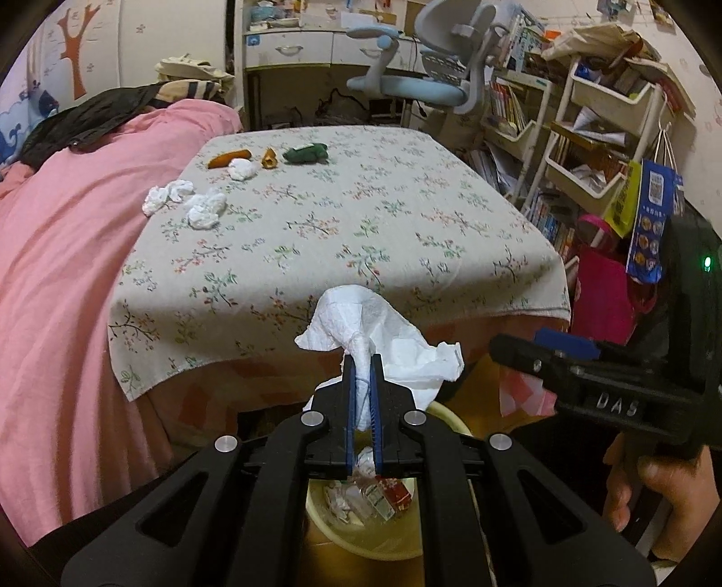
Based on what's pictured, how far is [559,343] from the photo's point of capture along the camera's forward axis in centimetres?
17.4

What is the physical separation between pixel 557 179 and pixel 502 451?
93.3cm

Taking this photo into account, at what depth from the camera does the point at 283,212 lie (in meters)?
0.286

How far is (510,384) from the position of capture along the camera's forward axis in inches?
15.09

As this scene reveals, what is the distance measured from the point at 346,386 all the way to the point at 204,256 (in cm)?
20.0

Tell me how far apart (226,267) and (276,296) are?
0.053m

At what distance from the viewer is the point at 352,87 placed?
30.52 inches

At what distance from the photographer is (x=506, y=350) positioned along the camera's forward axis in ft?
0.457

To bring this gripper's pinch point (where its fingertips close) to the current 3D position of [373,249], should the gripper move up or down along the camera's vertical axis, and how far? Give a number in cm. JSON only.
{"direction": "up", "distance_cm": 7.4}

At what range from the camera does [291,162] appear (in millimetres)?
388

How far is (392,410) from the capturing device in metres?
0.083

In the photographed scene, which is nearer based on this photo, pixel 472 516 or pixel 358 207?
pixel 472 516

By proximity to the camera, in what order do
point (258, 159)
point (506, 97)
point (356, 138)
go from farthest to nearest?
1. point (506, 97)
2. point (356, 138)
3. point (258, 159)

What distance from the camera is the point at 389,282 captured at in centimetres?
23.0

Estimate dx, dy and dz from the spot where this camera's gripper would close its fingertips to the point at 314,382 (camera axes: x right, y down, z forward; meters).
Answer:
(-0.060, 0.085, 0.230)

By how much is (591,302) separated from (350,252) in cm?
69.4

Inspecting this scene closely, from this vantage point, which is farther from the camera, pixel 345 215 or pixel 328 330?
pixel 345 215

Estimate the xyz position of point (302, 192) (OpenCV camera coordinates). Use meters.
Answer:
(-0.070, -0.125, 0.324)

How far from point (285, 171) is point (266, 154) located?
57mm

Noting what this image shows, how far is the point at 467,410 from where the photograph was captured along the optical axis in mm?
557

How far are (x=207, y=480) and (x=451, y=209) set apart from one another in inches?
13.48

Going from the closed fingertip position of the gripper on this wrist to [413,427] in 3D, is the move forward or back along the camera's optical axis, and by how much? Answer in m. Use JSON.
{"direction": "back", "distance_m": 0.059}

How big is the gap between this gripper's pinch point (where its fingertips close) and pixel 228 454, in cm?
8.1

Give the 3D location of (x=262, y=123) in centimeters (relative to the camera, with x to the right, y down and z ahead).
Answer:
(-56.4, -99.7, 134.1)

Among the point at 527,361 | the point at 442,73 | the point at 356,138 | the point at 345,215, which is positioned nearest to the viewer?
the point at 527,361

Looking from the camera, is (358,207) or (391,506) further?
(391,506)

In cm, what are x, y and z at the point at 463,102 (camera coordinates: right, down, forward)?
(34.4, -62.9, 71.2)
